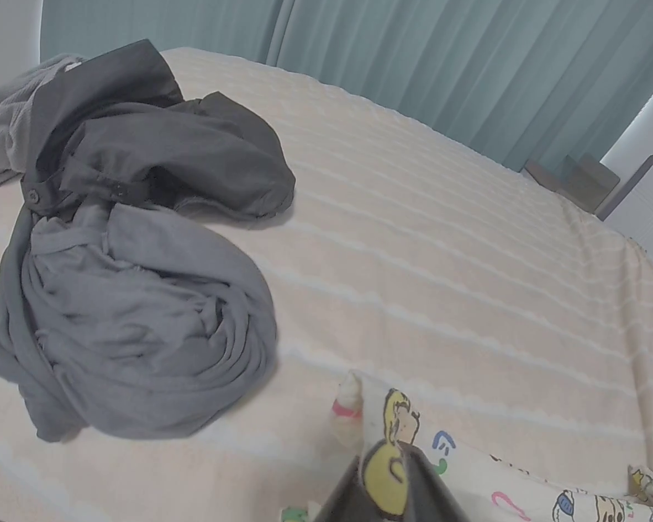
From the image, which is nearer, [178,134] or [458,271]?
[178,134]

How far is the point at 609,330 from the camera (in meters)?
0.361

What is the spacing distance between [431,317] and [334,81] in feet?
4.306

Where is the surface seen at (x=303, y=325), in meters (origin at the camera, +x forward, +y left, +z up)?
(0.237, 0.020, -0.053)

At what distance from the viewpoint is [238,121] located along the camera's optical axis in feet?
1.125

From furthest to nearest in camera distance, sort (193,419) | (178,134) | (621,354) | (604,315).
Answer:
(604,315) > (621,354) > (178,134) > (193,419)

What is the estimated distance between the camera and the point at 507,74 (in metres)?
1.016

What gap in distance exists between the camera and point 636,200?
0.812 metres

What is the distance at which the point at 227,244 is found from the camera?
0.812ft

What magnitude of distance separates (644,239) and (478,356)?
1.244m

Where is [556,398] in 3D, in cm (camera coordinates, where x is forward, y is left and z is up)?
(23.2, -25.4, -15.3)

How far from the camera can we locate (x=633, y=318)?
0.374 m

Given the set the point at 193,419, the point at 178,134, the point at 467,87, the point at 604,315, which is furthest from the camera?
the point at 467,87

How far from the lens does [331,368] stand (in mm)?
213

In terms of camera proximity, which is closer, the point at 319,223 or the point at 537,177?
the point at 319,223

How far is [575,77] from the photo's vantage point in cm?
92.1

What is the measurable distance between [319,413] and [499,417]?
0.168 m

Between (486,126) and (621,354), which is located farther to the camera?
(486,126)

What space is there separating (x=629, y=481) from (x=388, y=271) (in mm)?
409

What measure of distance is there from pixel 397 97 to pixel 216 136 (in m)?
1.215

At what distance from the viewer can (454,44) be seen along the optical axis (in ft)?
3.303

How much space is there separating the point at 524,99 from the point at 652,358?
125.9 cm

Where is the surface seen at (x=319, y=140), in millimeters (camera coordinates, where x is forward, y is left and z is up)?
(545, 20, 232)
